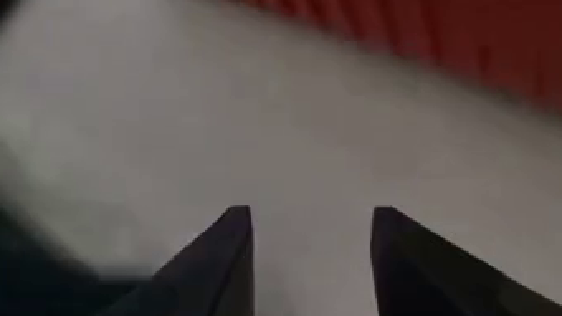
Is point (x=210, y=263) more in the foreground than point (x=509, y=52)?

Yes.

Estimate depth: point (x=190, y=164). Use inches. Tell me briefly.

I'd estimate 17.9 inches.

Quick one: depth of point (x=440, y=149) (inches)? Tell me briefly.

Roughly 15.2 inches from the viewpoint.

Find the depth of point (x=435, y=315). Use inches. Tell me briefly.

Point (x=435, y=315) sits about 3.0 inches away.

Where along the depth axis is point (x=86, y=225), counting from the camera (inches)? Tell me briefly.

18.3 inches from the camera.

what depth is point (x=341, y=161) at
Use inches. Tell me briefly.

Somewhere near 16.1 inches.

